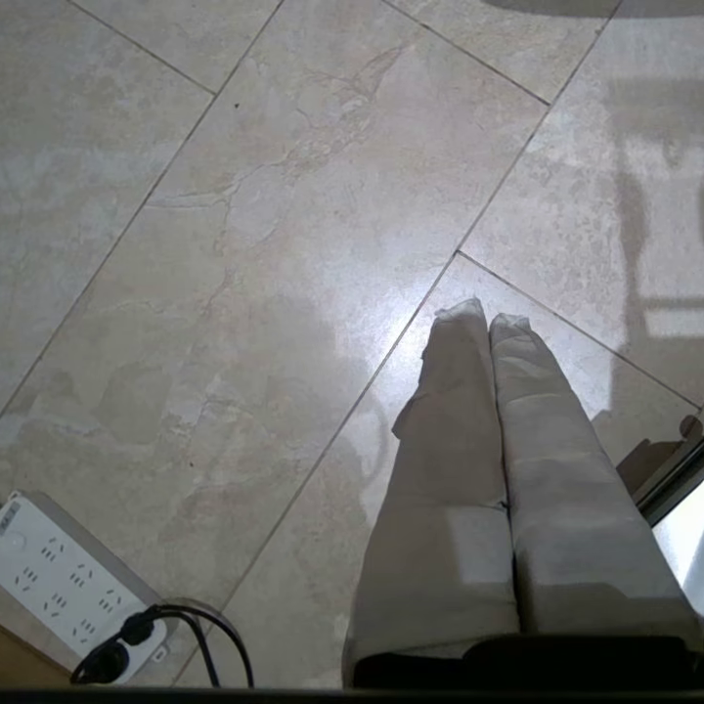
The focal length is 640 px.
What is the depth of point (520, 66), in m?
0.74
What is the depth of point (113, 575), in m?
0.68
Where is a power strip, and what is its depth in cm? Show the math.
Location: (39, 553)
Endpoints: (29, 610), (94, 537)
Size in pixels = sqrt((94 - 29)^2 + (610 - 537)^2) = 98 px
Real size ≈ 10.1 cm
Depth = focal length * real size / size in pixels = 640 * 10.1 / 98 = 66.0 cm
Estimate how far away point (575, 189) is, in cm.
73.3
